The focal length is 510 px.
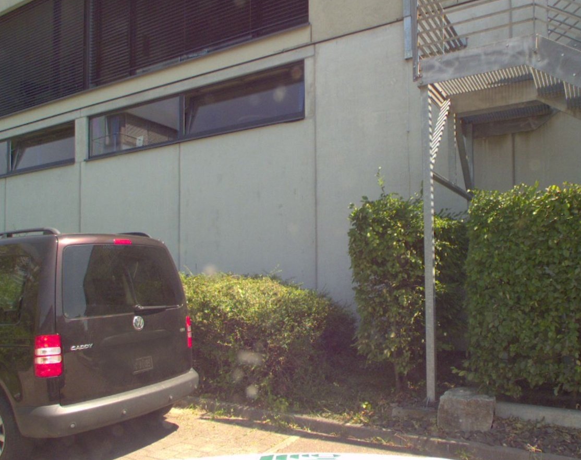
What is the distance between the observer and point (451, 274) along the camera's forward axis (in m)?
5.91

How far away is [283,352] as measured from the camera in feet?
17.7

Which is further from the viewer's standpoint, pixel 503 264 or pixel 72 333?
pixel 503 264

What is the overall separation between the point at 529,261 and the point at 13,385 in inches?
175

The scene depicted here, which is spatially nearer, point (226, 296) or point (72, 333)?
point (72, 333)

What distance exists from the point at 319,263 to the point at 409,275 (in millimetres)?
2911

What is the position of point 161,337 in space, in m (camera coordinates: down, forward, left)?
(0.94, 4.39, 1.13)

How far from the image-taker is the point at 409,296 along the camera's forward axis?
607cm

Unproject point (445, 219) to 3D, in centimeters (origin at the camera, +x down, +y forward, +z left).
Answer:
(-11, 591, -180)

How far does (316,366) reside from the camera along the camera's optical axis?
5529mm

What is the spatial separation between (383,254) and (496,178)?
2.60 m

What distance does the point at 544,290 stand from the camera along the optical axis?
417cm

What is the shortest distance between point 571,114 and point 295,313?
11.6 feet

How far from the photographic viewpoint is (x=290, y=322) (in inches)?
218

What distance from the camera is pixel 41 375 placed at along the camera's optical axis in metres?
3.61

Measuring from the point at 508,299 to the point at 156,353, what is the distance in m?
3.07

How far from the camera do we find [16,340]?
143 inches

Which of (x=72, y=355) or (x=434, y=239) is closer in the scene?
(x=72, y=355)

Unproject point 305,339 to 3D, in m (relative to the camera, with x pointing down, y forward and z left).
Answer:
(1.18, 5.39, -0.16)

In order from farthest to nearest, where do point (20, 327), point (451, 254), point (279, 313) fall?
point (451, 254)
point (279, 313)
point (20, 327)

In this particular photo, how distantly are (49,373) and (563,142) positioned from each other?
612 centimetres

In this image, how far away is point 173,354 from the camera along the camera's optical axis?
4.57m

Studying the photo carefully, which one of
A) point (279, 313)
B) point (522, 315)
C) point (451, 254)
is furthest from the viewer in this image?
point (451, 254)
